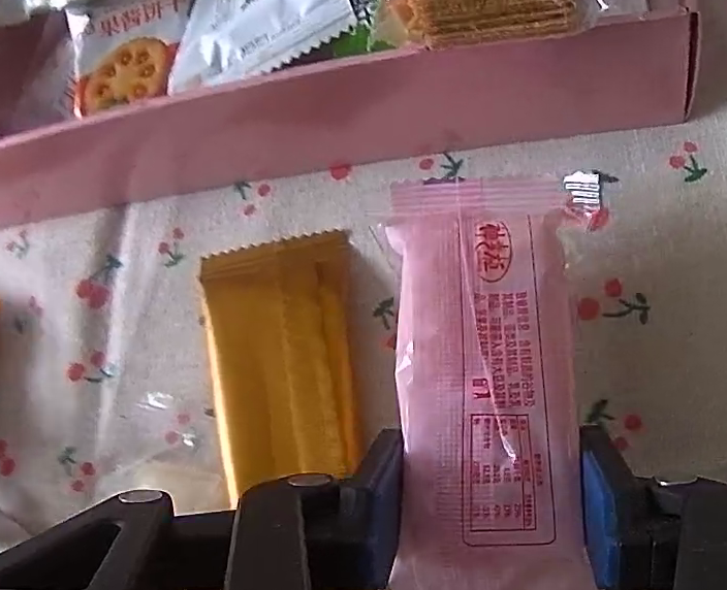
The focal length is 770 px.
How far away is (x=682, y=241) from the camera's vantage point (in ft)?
0.592

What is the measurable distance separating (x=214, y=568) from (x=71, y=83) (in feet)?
0.783

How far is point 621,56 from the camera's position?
0.169m

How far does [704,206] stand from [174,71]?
6.08 inches

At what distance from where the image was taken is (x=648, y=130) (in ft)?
0.641

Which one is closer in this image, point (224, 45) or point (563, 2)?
point (563, 2)

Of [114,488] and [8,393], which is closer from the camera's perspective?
[114,488]

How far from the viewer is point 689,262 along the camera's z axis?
0.178 meters

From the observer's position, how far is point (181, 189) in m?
0.237

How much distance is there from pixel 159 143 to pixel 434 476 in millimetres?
133

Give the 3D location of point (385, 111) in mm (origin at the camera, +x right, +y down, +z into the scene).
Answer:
(5, -47, 196)

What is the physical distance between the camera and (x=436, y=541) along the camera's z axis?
0.122 meters

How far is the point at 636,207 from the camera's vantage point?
18.8cm

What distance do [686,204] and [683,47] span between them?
0.041m

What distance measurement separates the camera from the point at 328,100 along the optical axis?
0.631 ft

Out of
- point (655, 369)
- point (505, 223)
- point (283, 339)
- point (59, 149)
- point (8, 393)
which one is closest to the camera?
point (505, 223)

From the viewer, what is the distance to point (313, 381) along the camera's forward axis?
7.39 inches

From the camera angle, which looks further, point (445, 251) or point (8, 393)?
point (8, 393)

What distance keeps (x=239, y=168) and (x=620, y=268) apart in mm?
113

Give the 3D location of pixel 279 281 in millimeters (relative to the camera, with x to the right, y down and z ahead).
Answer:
(-22, -4, 203)

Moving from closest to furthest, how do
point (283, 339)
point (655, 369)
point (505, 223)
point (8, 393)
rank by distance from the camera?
point (505, 223) → point (655, 369) → point (283, 339) → point (8, 393)

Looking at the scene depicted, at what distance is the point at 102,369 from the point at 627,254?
154 mm

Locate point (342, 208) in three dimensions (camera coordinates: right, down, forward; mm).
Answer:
(-6, -24, 219)
